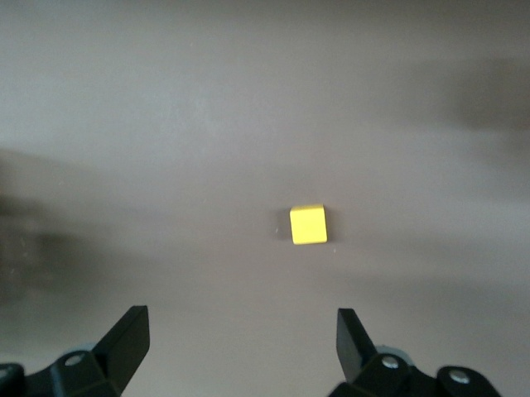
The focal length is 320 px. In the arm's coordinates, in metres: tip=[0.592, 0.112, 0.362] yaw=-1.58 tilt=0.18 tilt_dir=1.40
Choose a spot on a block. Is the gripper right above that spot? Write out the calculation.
Block: at (309, 225)
Where the gripper would land: (295, 221)
Error right in the image ≈ 0.020 m
Error up in the image ≈ -0.006 m
Image right, in the arm's axes = (cos(yaw), sin(yaw)) = (cos(-1.58), sin(-1.58)) = (-0.009, -1.000)
Image up, in the arm's axes = (-sin(yaw), cos(yaw)) = (1.000, -0.009)
Move = error right × image right + error up × image up = 0.020 × (-0.009, -1.000) + (-0.006) × (1.000, -0.009) = (-0.006, -0.020) m
Target = tip + move = (0.592, 0.112) + (-0.006, -0.020) = (0.586, 0.092) m
Length of the move = √((-0.006)² + (-0.020)²) = 0.021 m
Lined up (within 0.02 m)? 0.021 ≥ 0.02, so no
